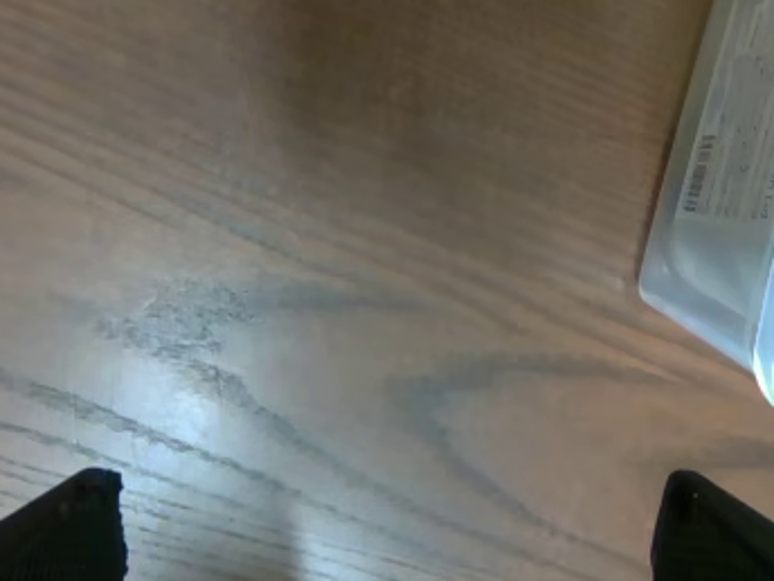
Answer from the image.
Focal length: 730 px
[request] Quick check: fingertips to the printed label, along the approach axis, how far (cm)? Just the number.
[reply] 13.5
[request] Operator check: the printed label left or right of TCP?
[reply] right
